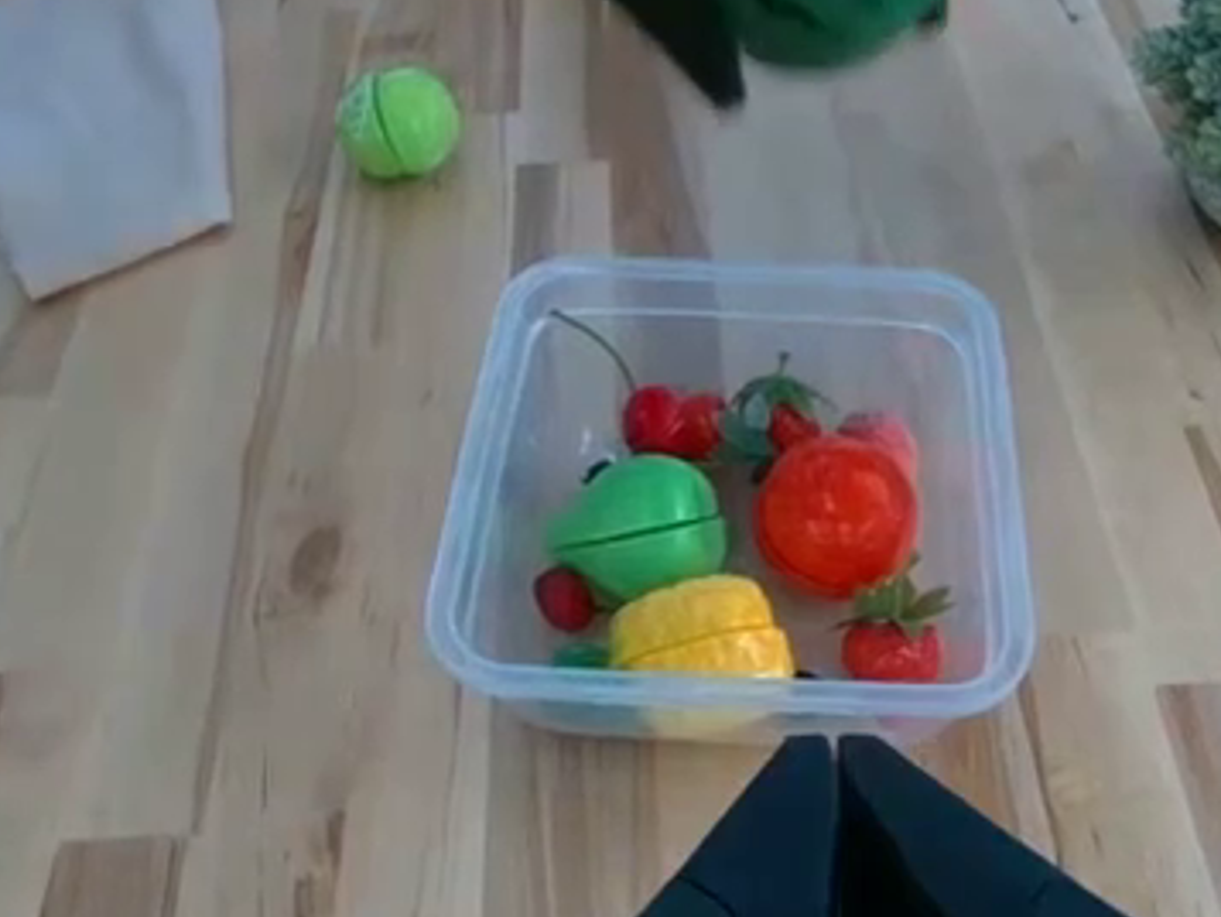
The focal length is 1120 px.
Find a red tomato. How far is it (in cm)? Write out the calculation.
Pixel: (836, 497)
Edge pixels: (769, 472), (903, 561)
Apparent size = √((903 − 769)² + (561 − 472)²) = 161 px
Actual size ≈ 5.3 cm
Distance = focal length × actual size / apparent size = 1120 × 5.3 / 161 = 36.9 cm
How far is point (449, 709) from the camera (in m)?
0.366
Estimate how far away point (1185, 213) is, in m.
0.506
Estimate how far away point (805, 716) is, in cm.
32.3
